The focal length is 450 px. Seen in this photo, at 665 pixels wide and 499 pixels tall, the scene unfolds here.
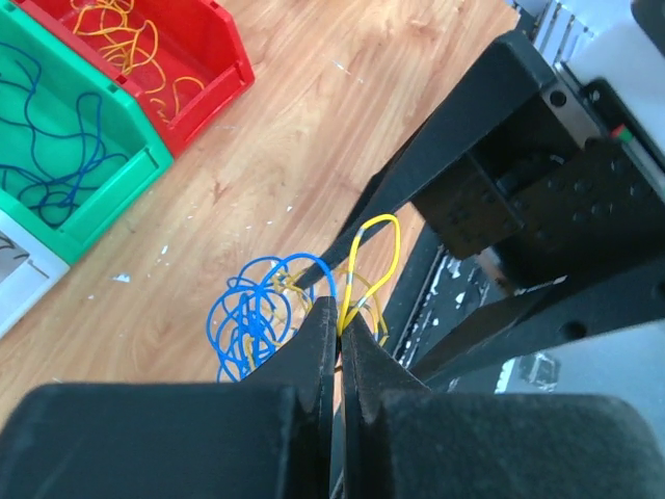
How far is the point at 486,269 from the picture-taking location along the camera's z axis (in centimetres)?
21.3

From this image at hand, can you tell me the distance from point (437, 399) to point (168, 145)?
1.295 feet

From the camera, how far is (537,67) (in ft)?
0.440

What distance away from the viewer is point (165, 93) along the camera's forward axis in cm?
43.3

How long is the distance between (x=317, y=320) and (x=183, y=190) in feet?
1.107

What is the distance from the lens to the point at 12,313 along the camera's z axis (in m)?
0.320

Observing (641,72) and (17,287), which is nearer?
(641,72)

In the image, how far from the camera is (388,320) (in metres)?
0.469

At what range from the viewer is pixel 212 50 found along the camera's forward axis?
0.429 metres

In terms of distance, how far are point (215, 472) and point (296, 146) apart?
46.4 cm

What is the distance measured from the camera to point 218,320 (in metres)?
0.402

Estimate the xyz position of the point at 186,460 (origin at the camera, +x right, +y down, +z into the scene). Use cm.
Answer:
(-1.0, 1.5, 3.1)

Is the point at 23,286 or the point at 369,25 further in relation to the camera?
the point at 369,25

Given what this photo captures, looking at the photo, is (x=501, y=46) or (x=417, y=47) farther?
(x=417, y=47)

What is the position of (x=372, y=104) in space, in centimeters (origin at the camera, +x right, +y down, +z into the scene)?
(4.7, -16.9, 52.5)

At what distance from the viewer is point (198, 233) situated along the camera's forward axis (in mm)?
417

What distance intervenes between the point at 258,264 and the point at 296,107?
7.11 inches

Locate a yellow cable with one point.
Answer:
[376,251]
